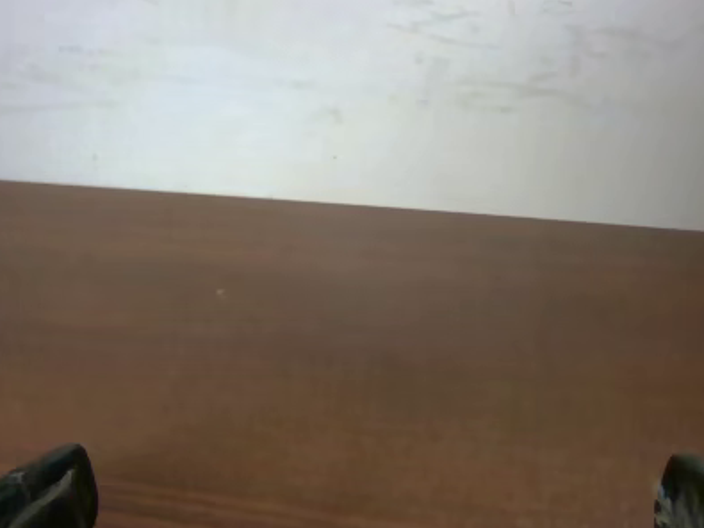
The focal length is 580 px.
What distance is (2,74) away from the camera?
0.617m

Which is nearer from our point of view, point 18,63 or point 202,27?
point 202,27

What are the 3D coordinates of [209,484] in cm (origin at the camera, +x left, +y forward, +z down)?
(7.4, 30.4, 11.5)

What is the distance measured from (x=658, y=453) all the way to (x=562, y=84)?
0.362m

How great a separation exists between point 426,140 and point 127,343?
346 millimetres

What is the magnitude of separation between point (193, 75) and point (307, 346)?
0.332 m

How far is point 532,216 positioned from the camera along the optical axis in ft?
2.018

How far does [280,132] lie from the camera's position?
60.8cm

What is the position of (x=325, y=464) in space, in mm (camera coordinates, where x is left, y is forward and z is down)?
(14, 317, 110)

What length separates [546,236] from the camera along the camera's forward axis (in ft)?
1.890

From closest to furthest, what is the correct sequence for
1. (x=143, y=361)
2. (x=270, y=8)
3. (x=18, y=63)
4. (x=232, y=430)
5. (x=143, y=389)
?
1. (x=232, y=430)
2. (x=143, y=389)
3. (x=143, y=361)
4. (x=270, y=8)
5. (x=18, y=63)

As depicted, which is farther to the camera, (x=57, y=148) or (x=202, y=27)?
(x=57, y=148)

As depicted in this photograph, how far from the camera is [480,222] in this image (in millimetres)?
603

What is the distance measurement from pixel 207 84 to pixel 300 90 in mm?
95

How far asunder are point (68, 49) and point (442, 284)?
0.442 m

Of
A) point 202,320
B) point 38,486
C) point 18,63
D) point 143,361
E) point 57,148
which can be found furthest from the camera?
point 57,148

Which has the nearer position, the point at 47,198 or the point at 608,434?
the point at 608,434

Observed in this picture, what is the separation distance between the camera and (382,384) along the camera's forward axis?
37.6 centimetres

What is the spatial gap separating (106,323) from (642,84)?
0.517 m

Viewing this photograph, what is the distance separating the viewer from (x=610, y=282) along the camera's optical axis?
19.63 inches

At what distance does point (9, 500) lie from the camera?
0.076 meters

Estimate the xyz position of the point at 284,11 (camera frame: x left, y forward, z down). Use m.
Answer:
(0.063, 0.553, -0.238)

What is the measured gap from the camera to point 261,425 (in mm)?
343
